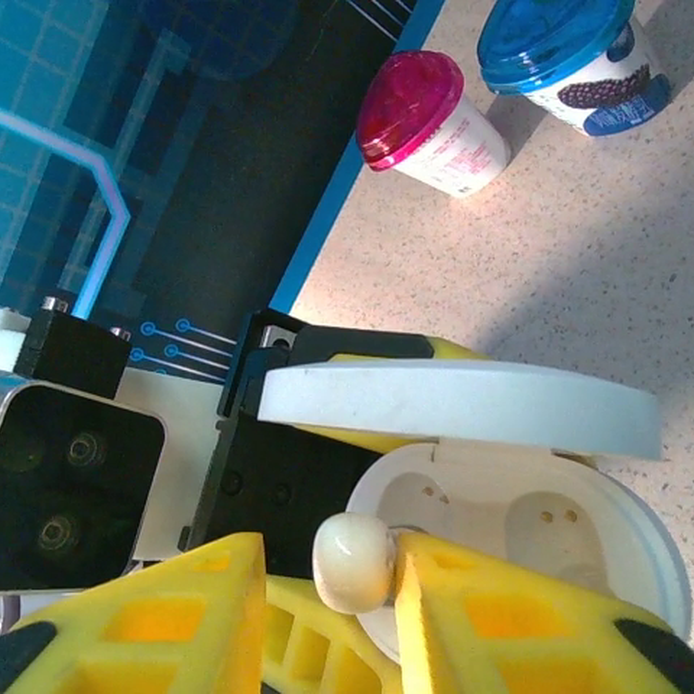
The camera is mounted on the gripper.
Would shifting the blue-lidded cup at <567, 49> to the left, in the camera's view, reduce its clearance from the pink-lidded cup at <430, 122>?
yes
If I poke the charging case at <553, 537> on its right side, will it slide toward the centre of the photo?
yes
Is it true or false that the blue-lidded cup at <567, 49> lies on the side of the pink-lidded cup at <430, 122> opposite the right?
false
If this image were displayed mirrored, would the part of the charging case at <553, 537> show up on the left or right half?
left
